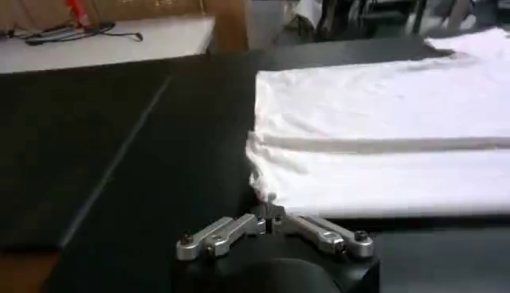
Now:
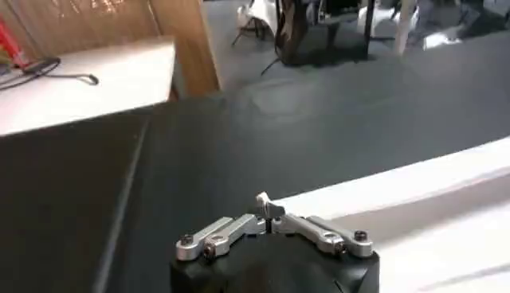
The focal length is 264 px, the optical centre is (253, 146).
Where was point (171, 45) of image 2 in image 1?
[212, 20]
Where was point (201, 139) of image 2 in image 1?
[220, 81]
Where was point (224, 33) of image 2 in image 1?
[267, 30]
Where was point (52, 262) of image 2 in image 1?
[84, 144]
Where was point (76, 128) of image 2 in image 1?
[118, 67]
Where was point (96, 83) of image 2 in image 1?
[140, 40]
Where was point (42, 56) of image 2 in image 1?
[102, 21]
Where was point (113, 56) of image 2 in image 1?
[160, 24]
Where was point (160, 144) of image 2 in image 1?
[185, 82]
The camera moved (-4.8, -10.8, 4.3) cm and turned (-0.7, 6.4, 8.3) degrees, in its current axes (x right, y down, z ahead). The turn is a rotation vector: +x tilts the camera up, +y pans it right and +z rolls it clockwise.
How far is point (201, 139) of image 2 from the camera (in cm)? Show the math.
Same point in image 1: (220, 81)
Lens distortion: small
Corrected for the turn = (220, 81) rotated by (0.7, -6.4, -8.3) degrees = (180, 84)
Parallax in y = 84 − 139 = -55 px
Pixels from centre = 84 − 146 = -62 px
Depth = (focal length × move down − pixels from centre × move ahead) ÷ parallax = (264 × (-10.8) − (-62) × 4.3) ÷ (-55) = (-2851.2 − (-266.6)) ÷ (-55) = -2584.6 ÷ (-55) = 47.0 cm
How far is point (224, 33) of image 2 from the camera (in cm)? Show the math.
Same point in image 1: (267, 30)
Lens distortion: small
Corrected for the turn = (267, 30) rotated by (0.7, -6.4, -8.3) degrees = (220, 27)
Parallax in y = 27 − 33 = -6 px, too small to triangulate
Estimated depth ≈ 378.5 cm
